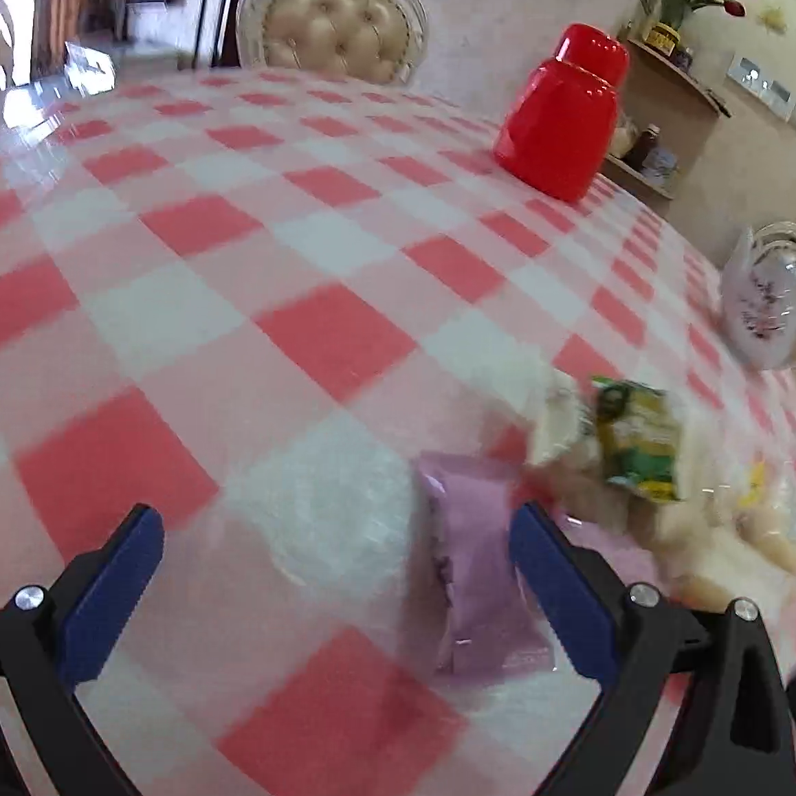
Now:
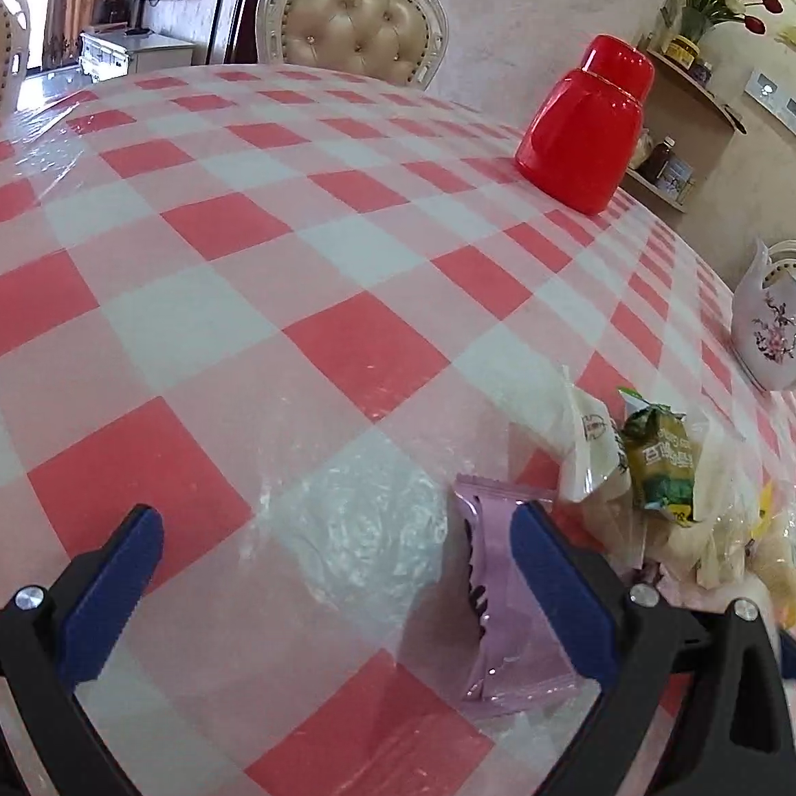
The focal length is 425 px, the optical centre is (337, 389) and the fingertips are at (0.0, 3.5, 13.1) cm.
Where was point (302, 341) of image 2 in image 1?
[273, 330]
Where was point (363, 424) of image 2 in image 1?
[330, 406]
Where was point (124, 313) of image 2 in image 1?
[103, 310]
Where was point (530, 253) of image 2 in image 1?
[505, 240]
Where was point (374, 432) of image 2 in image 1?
[342, 412]
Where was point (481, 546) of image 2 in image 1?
[447, 520]
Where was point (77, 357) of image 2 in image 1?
[59, 352]
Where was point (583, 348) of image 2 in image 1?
[559, 330]
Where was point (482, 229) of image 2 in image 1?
[456, 218]
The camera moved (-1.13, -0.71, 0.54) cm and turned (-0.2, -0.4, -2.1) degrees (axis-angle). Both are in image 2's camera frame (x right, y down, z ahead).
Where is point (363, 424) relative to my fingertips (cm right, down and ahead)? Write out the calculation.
Match in image 1: (330, 406)
Lens distortion: small
With the camera's turn undone = (330, 406) rotated by (0.2, 0.4, 2.1) degrees = (332, 404)
Disparity in x = 332 − 363 = -31 px
Pixels from centre = 332 − 337 = -5 px
Depth = (focal length × move right − pixels from centre × move ahead) ÷ disparity = (425 × (-1.13) − (-5) × 0.54) ÷ (-31) = (-480.25 − (-2.7)) ÷ (-31) = -477.55 ÷ (-31) = 15.4 cm
Right of the camera = (x − centre x) × depth ÷ focal length = (363 − 337) × 15.4 ÷ 425 = 0.9 cm
Down from the camera = (y − centre y) × depth ÷ focal length = (424 − 389) × 15.4 ÷ 425 = 1.3 cm
From the fingertips = (right, down, depth) − fingertips = (0.9, 1.3, 15.4) − (0.0, 3.5, 13.1) = (0.9, -2.2, 2.3) cm
Would closing now pinch that exact spot? no
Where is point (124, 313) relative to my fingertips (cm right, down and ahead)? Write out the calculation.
Match in image 1: (103, 310)
Lens distortion: too large to triangulate
Estimated depth ≈ 15.9 cm
Right of the camera ≈ -8.9 cm
Down from the camera ≈ -3.2 cm
From the fingertips = (right, down, depth) − fingertips = (-8.9, -3.2, 15.9) − (0.0, 3.5, 13.1) = (-8.9, -6.7, 2.8) cm
Would closing now pinch that exact spot? no
